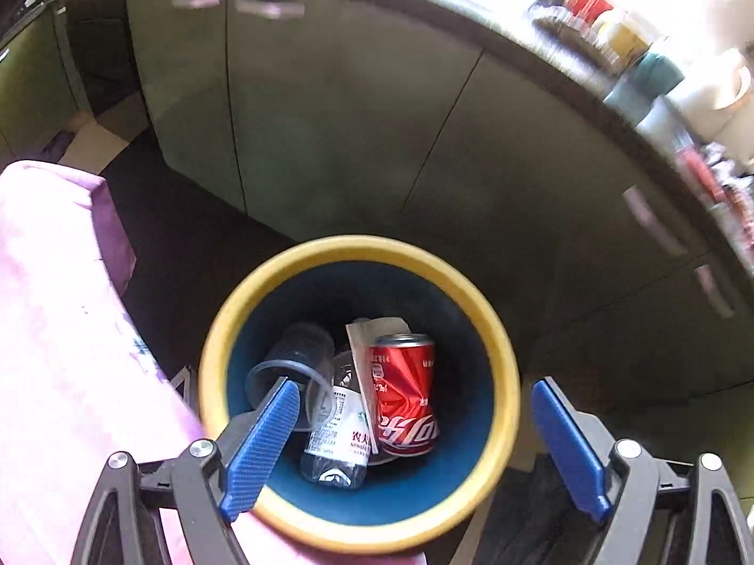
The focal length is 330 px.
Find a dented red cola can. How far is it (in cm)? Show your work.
Position in the image: (404, 359)
Edges: (376, 396), (429, 393)
Size in pixels = sqrt((429 - 376)**2 + (396 - 393)**2) = 53 px
Physical size ~ 4.7 cm
Depth = focal length * physical size / size in pixels = 330 * 4.7 / 53 = 29.3 cm
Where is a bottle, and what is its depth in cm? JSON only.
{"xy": [336, 454], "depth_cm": 25.7}
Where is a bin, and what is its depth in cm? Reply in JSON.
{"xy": [330, 282], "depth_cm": 26.6}
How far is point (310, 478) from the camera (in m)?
0.244
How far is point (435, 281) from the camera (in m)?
0.265
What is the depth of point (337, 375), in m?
0.300
